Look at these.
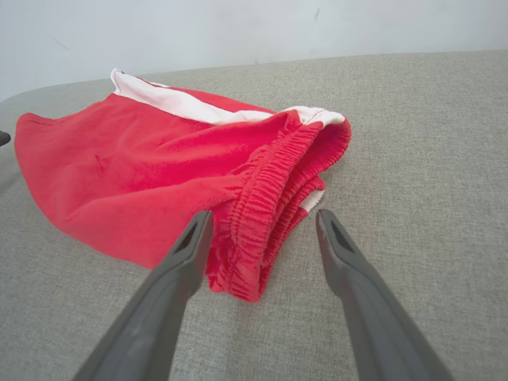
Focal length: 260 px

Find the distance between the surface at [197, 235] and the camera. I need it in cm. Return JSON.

{"estimate_cm": 9.0}

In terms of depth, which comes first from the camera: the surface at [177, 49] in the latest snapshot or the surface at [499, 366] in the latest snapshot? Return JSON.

{"estimate": "surface at [499, 366] in the latest snapshot"}

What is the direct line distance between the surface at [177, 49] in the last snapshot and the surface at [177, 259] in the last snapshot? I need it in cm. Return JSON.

{"estimate_cm": 52.7}

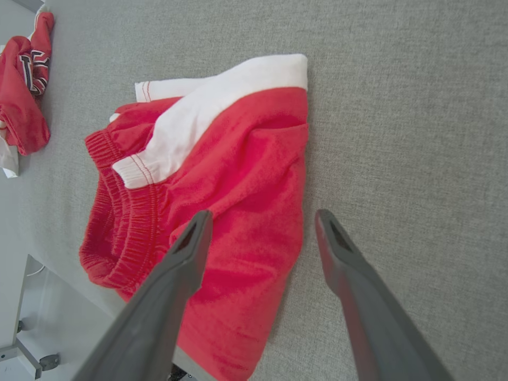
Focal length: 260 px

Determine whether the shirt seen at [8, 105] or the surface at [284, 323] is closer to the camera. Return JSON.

{"estimate": "surface at [284, 323]"}

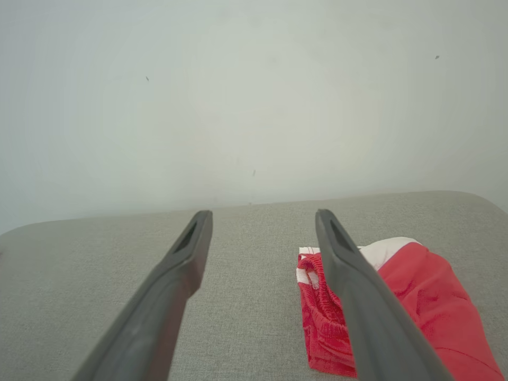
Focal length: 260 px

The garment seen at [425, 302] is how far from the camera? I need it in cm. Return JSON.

{"estimate_cm": 23.0}

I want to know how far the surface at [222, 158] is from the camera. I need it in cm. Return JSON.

{"estimate_cm": 60.4}

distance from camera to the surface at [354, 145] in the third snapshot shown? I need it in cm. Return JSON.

{"estimate_cm": 53.3}

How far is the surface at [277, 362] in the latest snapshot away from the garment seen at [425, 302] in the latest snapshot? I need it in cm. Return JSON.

{"estimate_cm": 15.0}

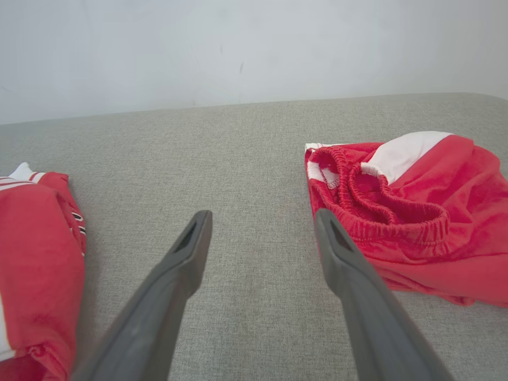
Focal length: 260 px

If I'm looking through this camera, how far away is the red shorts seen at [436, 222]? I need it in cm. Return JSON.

{"estimate_cm": 13.7}

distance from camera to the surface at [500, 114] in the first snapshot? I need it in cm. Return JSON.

{"estimate_cm": 17.4}

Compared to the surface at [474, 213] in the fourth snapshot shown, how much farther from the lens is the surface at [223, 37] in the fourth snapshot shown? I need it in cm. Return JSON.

{"estimate_cm": 28.4}

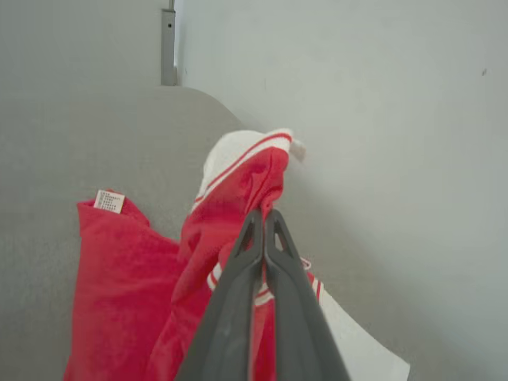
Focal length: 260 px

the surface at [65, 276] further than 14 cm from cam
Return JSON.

{"estimate": true}

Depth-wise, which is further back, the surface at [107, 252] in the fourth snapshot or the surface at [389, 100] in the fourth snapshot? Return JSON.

{"estimate": "surface at [389, 100] in the fourth snapshot"}

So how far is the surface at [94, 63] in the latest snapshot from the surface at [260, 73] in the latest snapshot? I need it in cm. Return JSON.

{"estimate_cm": 57.8}

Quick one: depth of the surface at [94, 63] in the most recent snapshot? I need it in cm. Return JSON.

{"estimate_cm": 84.4}

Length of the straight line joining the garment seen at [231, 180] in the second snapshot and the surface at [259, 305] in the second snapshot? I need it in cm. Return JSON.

{"estimate_cm": 6.9}

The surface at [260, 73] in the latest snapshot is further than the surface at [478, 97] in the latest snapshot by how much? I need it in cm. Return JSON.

{"estimate_cm": 33.6}

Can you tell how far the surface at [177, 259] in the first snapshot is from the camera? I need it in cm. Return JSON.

{"estimate_cm": 8.1}

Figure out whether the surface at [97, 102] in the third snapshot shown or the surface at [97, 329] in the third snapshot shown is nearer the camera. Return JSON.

{"estimate": "surface at [97, 329] in the third snapshot shown"}

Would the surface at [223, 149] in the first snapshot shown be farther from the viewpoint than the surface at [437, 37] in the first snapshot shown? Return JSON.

{"estimate": false}

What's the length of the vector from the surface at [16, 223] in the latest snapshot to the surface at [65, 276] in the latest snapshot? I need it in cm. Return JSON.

{"estimate_cm": 8.3}

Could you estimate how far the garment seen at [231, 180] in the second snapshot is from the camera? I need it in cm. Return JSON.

{"estimate_cm": 14.4}

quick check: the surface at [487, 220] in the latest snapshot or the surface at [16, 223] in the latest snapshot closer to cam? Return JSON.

{"estimate": "surface at [16, 223] in the latest snapshot"}

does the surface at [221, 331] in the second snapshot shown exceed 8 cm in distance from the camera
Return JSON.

{"estimate": true}

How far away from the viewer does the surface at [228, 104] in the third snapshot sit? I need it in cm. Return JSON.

{"estimate_cm": 53.6}

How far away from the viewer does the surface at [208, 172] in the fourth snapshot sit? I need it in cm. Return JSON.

{"estimate_cm": 27.1}

